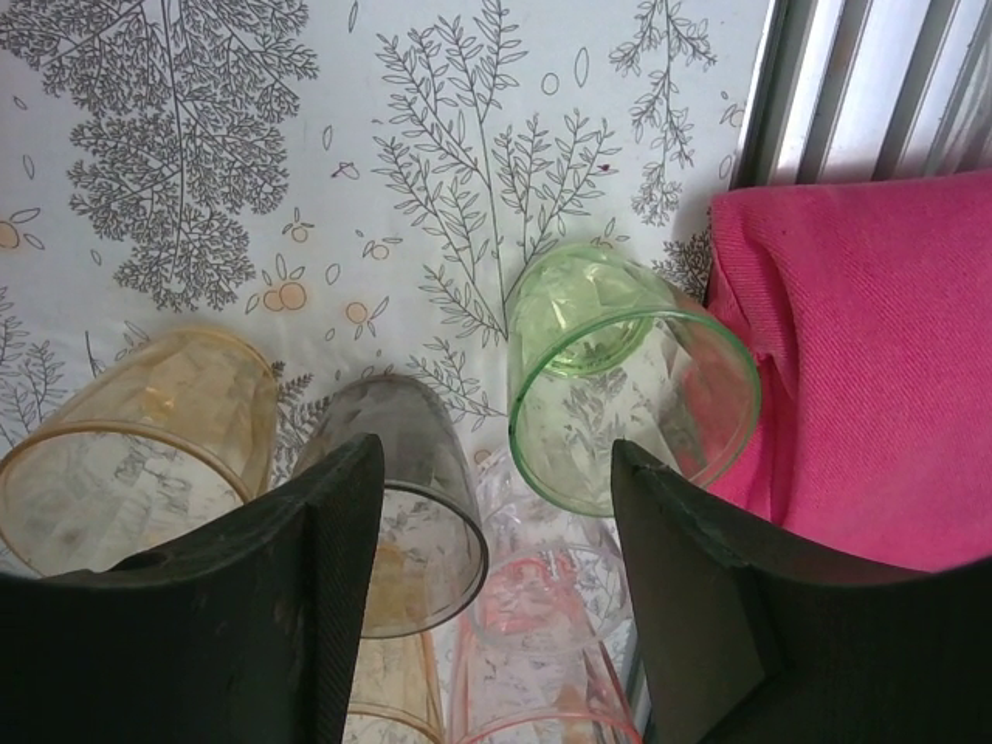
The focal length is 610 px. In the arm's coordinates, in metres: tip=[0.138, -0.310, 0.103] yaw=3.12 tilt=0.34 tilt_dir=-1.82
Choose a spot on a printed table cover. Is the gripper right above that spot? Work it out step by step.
Printed table cover: pixel (465, 155)
Spot straight below the gripper: (476, 292)
Offset right in the image ≈ -0.003 m
Offset up in the image ≈ 0.051 m
Image right, in the arm's axes = (cos(yaw), sin(yaw)) = (cos(3.12), sin(3.12)) = (-1.000, 0.022)
Image up, in the arm's axes = (-sin(yaw), cos(yaw)) = (-0.022, -1.000)
Move = offset right × image right + offset up × image up = -0.003 × (-1.000, 0.022) + 0.051 × (-0.022, -1.000) = (0.002, -0.051) m
New position = tip + move = (0.138, -0.310) + (0.002, -0.051) = (0.140, -0.361) m
Distance to move = √(0.002² + (-0.051)²) = 0.051 m
Lined up (within 0.02 m)? 0.051 ≥ 0.02, so no
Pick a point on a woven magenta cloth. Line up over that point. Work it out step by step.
Woven magenta cloth: pixel (868, 355)
Spot straight below the gripper: (476, 292)
Offset right in the image ≈ 0.128 m
Offset up in the image ≈ -0.006 m
Image right, in the arm's axes = (cos(yaw), sin(yaw)) = (cos(3.12), sin(3.12)) = (-1.000, 0.022)
Image up, in the arm's axes = (-sin(yaw), cos(yaw)) = (-0.022, -1.000)
Move = offset right × image right + offset up × image up = 0.128 × (-1.000, 0.022) + (-0.006) × (-0.022, -1.000) = (-0.128, 0.009) m
New position = tip + move = (0.138, -0.310) + (-0.128, 0.009) = (0.010, -0.301) m
Distance to move = √((-0.128)² + 0.009²) = 0.128 m
Lined up before the move (within 0.02 m)? 0.128 ≥ 0.02, so no
